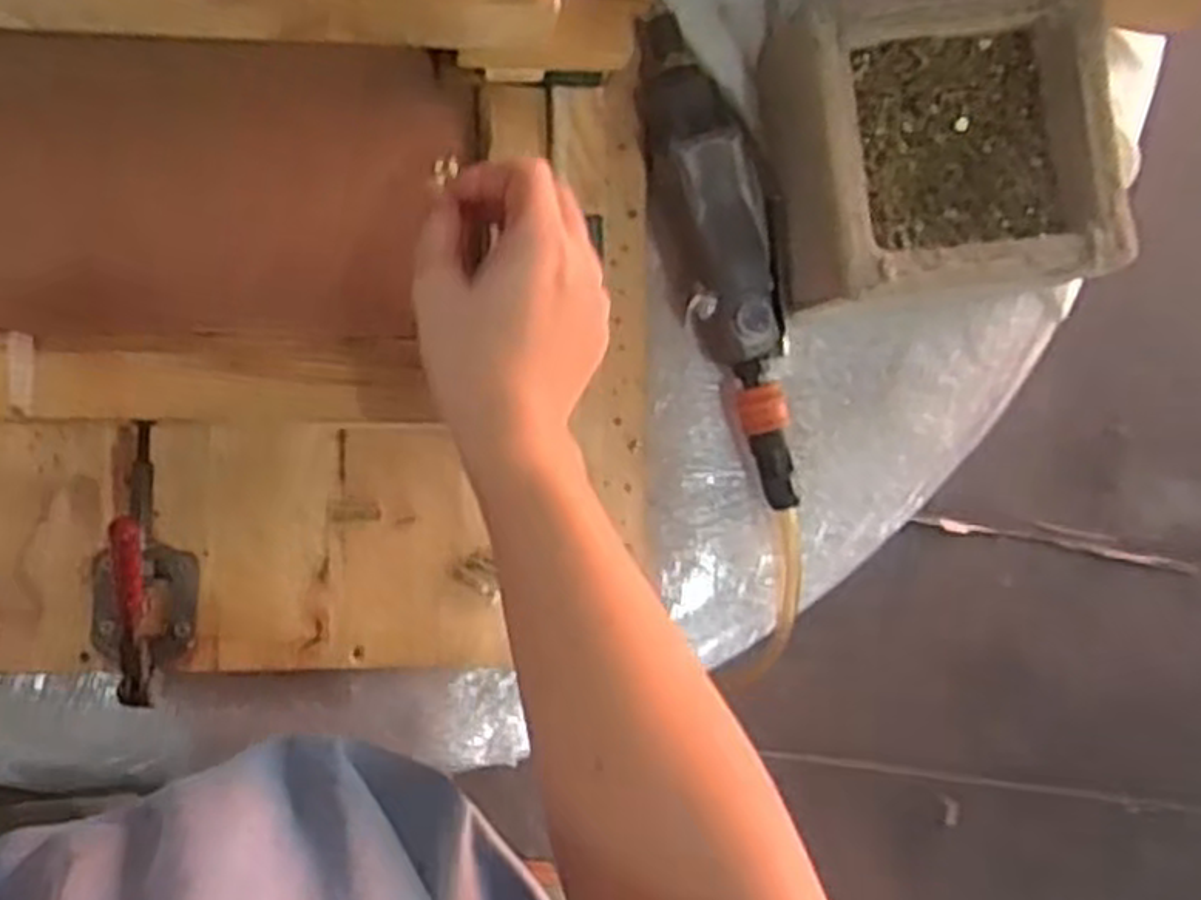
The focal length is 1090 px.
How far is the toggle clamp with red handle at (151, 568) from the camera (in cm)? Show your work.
Edges: (146, 421), (146, 707)
Actual size ~ 14.8 cm
Size in pixels = 707 - 421 = 286 px
Depth = focal length * actual size / size in pixels = 1090 * 14.8 / 286 = 56.4 cm
